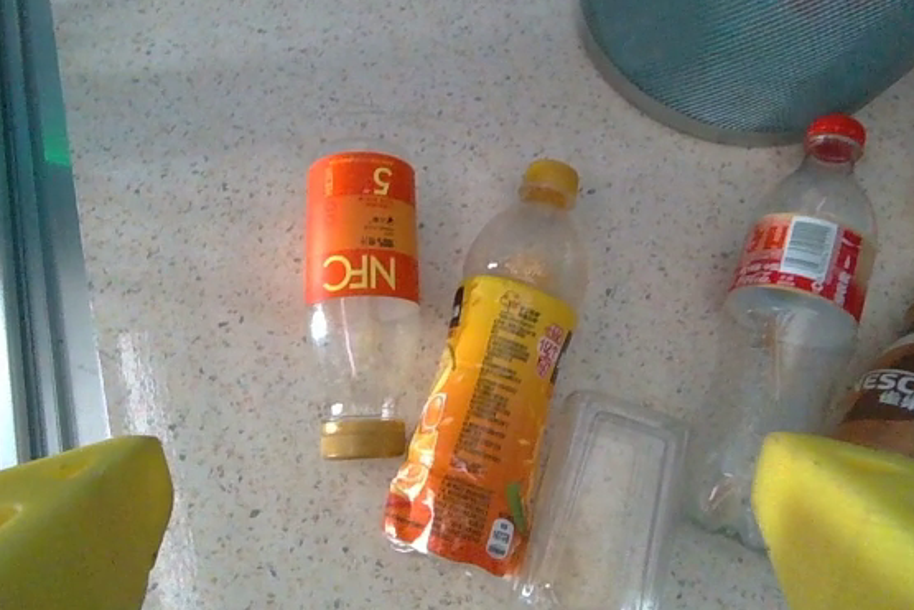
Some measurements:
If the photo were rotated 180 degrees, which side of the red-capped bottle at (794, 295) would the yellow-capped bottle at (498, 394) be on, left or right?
right

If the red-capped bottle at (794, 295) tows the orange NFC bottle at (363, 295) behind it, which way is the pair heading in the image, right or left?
right

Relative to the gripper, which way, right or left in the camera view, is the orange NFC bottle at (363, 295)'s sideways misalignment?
left

